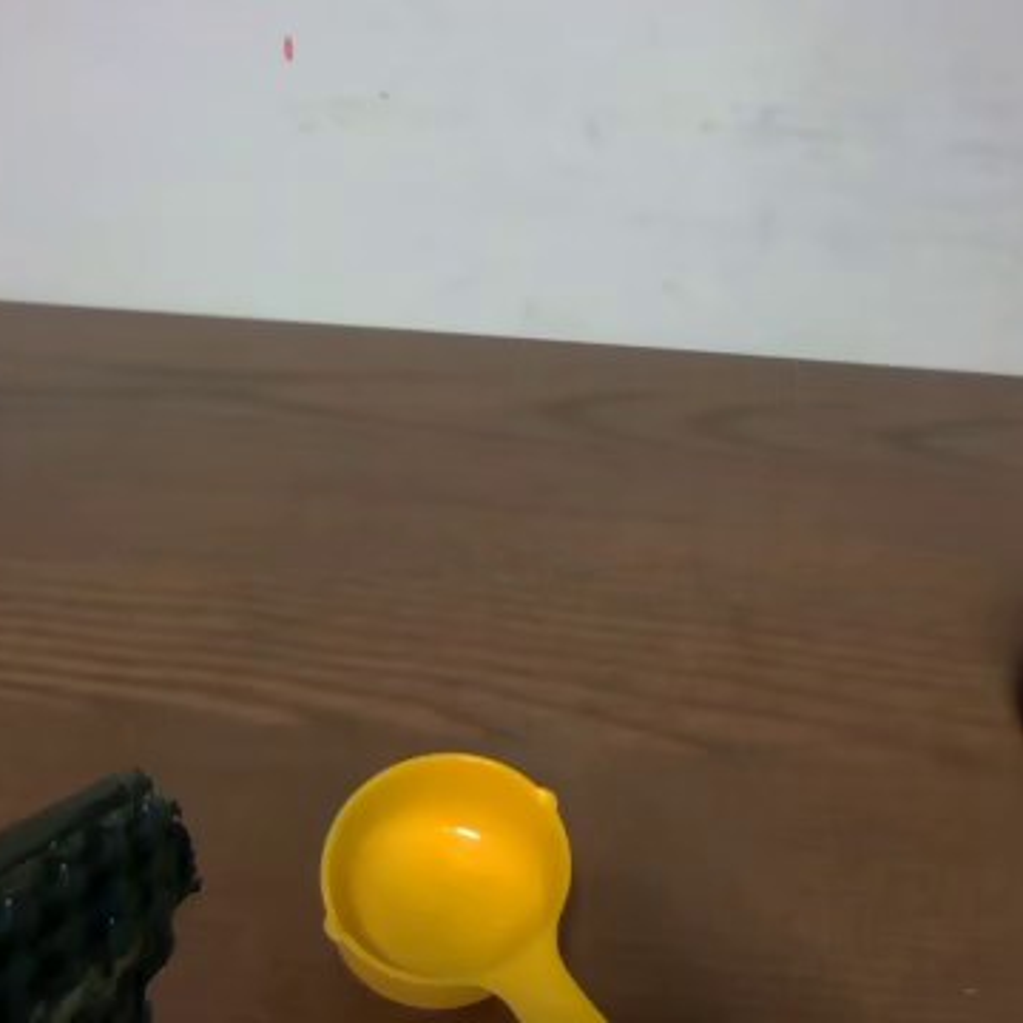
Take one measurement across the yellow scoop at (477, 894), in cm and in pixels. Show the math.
Real size ≈ 6.2 cm
Edges: (329, 923), (569, 877)
Size in the image = √((569 - 329)² + (923 - 877)²) = 244 px
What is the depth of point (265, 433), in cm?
47.8
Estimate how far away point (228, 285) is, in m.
0.59
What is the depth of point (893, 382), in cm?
59.2
